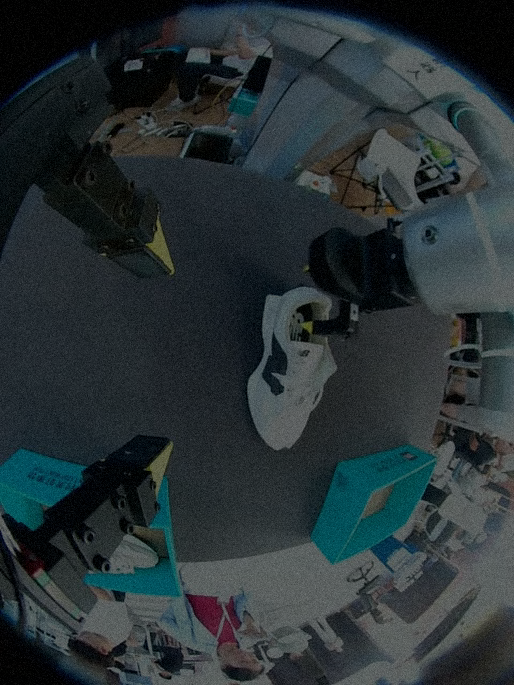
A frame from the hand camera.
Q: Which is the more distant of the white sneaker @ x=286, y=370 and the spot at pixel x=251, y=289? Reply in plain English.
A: The spot at pixel x=251, y=289 is the farther one.
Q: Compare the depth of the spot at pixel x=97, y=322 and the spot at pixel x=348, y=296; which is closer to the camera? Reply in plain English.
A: The spot at pixel x=348, y=296 is nearer.
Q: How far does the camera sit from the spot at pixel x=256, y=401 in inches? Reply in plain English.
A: 15.2 inches from the camera.
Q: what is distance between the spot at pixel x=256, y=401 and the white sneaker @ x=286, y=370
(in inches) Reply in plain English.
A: The distance is about 3.5 inches.
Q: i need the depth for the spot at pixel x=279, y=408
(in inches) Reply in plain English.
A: 14.2 inches, roughly.
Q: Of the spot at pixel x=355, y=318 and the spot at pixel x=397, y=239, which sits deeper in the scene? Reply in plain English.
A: I think the spot at pixel x=355, y=318.
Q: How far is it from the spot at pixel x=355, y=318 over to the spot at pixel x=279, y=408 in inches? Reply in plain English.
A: I get 7.6 inches.
